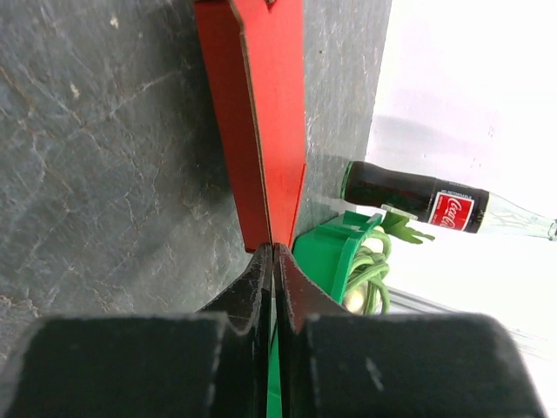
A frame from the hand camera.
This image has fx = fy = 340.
**Distance of the surface at (367, 285) from camera < 100 cm? True or false?**
True

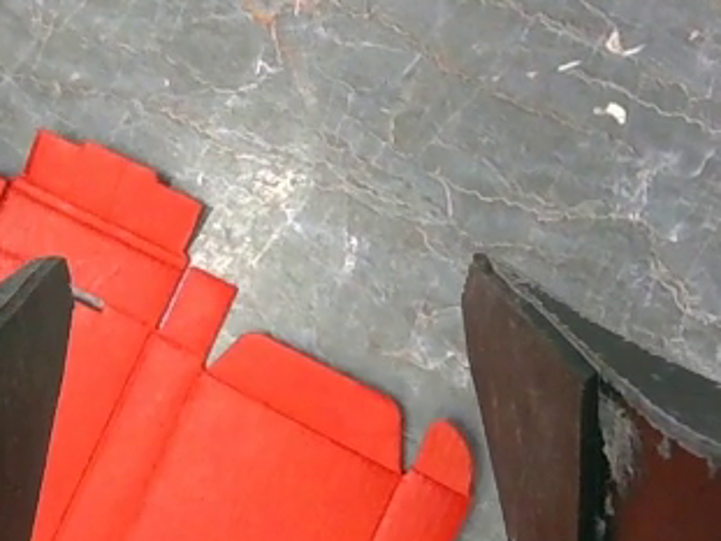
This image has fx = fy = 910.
**Distance of the surface at (650, 249) from camera < 70 cm? True or false?**
True

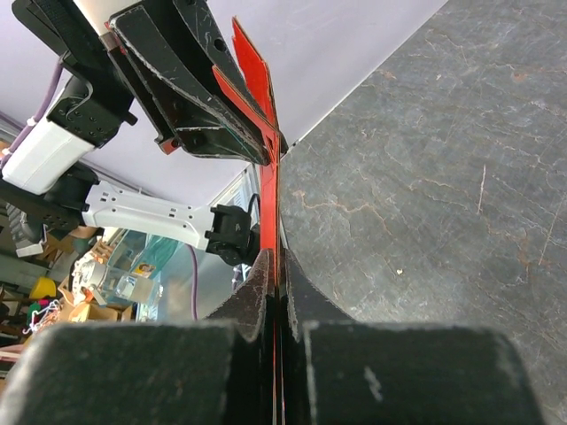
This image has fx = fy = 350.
**Distance of the surface at (445, 197) from camera < 100 cm? True or false?**
True

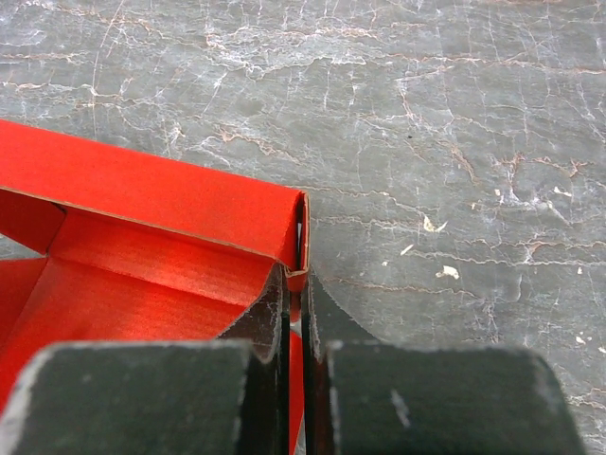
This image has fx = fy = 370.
**Distance of the surface at (253, 322) from camera < 5.1 cm? True or false?**
False

